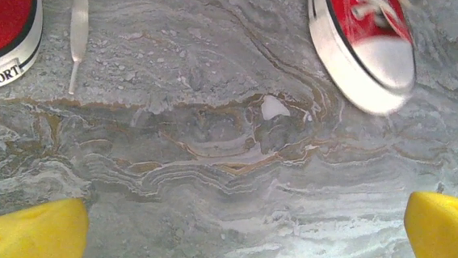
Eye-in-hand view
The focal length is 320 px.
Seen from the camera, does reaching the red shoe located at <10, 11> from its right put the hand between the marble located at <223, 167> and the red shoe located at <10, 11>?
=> Yes
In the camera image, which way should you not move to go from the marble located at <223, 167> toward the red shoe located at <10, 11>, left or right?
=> Right
